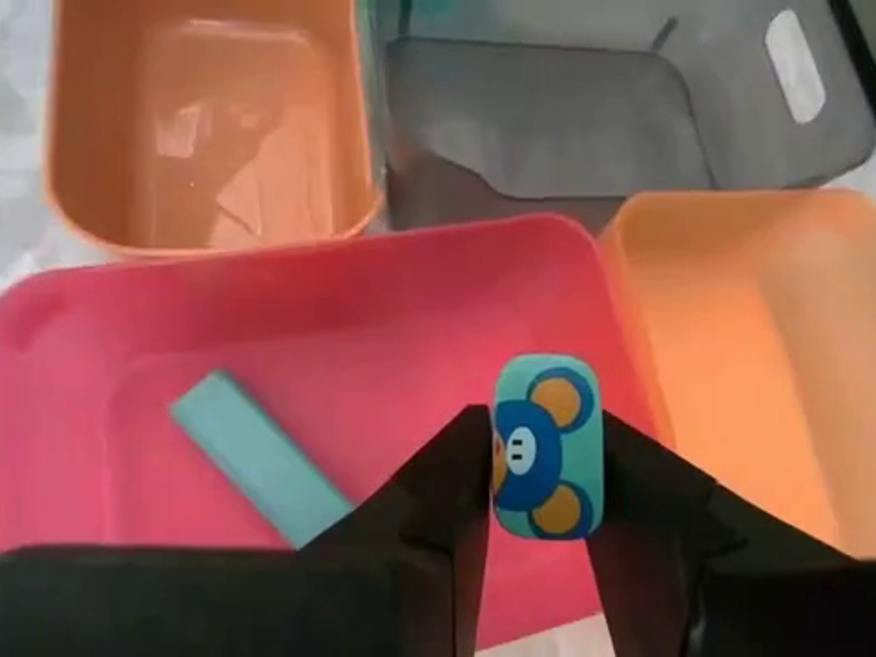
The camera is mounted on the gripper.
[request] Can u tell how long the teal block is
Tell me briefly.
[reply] It's about 3 cm long.
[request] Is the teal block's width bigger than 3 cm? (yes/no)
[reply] no
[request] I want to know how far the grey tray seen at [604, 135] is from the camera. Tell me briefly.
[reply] Estimated at 31 cm.
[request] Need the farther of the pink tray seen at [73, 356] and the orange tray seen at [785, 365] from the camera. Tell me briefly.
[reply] the orange tray
